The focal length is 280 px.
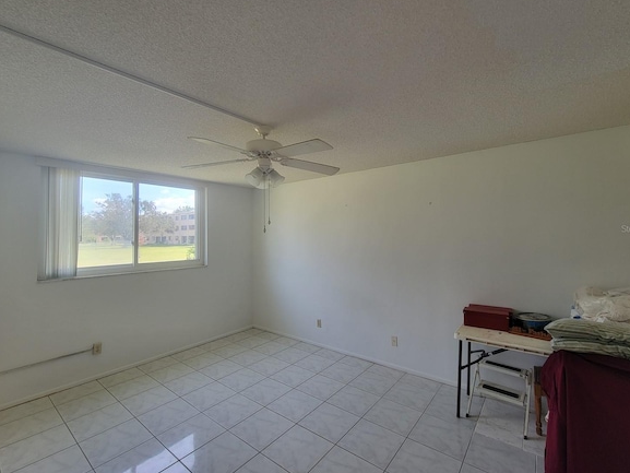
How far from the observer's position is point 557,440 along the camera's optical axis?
5.15 feet

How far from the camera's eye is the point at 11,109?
70.2 inches

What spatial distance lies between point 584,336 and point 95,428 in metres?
3.48

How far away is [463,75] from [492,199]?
1671 millimetres

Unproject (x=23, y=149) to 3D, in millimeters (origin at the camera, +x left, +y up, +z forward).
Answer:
(2689, 812, 2548)

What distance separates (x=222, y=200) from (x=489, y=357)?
4.00m

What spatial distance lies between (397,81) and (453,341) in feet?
8.63

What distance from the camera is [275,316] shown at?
15.1 feet

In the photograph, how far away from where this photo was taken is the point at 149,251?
3719 mm

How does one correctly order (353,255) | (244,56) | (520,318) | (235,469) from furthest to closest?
(353,255) → (520,318) → (235,469) → (244,56)

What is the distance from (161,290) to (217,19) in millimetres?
3512

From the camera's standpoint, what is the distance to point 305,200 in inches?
165

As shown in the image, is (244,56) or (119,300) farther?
(119,300)

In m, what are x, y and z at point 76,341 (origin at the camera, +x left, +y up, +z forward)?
(2.56, -1.12, 3.04)

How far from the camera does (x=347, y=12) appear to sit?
103 cm

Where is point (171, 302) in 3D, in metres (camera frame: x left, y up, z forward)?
(1.95, -0.88, 3.85)

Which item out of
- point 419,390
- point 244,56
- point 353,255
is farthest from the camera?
point 353,255

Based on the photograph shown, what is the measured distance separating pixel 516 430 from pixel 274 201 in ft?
12.7

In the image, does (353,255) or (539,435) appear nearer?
(539,435)

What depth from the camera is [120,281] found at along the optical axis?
133 inches

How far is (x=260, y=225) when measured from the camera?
190 inches

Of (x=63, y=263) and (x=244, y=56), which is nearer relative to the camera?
(x=244, y=56)

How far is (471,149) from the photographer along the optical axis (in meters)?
2.76
